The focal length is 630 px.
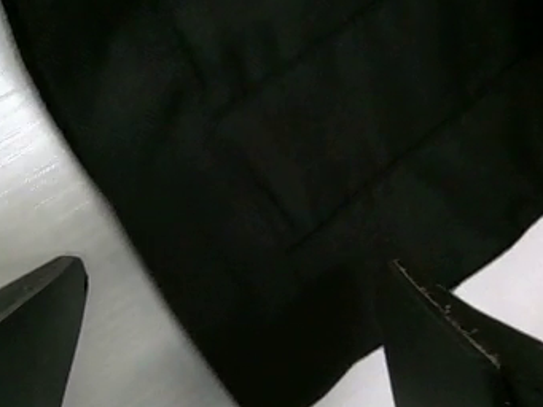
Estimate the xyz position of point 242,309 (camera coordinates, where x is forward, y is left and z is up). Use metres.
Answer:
(0.172, 0.008, -0.029)

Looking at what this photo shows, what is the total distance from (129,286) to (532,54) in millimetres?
156

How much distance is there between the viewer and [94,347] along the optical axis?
0.508ft

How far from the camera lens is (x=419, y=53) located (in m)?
0.19

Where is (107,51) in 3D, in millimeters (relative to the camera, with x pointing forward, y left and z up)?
(143, 38, 35)

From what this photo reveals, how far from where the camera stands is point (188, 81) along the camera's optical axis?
154 mm

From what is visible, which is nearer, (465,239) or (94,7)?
(94,7)

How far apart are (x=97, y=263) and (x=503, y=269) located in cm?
14.8

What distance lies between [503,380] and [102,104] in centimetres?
10.5

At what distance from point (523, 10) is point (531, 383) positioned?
16.9 cm

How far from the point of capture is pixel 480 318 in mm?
103

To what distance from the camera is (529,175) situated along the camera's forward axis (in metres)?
0.22

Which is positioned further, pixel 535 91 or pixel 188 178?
pixel 535 91

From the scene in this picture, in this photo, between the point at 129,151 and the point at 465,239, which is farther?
the point at 465,239

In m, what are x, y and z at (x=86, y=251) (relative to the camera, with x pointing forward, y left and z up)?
(0.151, 0.045, -0.012)

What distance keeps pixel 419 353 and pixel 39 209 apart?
91 millimetres

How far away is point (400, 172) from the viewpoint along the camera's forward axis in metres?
0.20

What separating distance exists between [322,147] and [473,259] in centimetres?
7.3

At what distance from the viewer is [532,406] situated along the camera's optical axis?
68 millimetres

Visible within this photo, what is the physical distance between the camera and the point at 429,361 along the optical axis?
0.350 feet

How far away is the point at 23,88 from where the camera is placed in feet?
0.46
